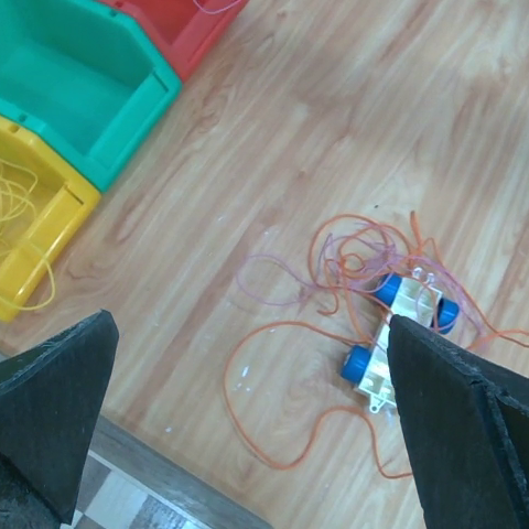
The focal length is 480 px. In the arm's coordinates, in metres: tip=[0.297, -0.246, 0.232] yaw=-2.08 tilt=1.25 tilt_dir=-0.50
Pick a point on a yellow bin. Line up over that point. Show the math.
Yellow bin: at (38, 248)
Going straight down, the gripper lands at: (251, 397)
Offset right in the image ≈ -0.151 m
Offset up in the image ≈ 0.093 m
Image right, in the arm's axes = (cos(yaw), sin(yaw)) = (cos(-2.08), sin(-2.08)) = (-0.487, -0.873)
Image up, in the arm's axes = (-sin(yaw), cos(yaw)) = (0.873, -0.487)
Move = offset right × image right + offset up × image up = -0.151 × (-0.487, -0.873) + 0.093 × (0.873, -0.487) = (0.155, 0.087) m
Target = tip + move = (0.297, -0.246) + (0.155, 0.087) = (0.452, -0.159) m
Length of the move = √(0.155² + 0.087²) = 0.178 m
Lined up before moving (within 0.02 m)? 0.178 ≥ 0.02, so no
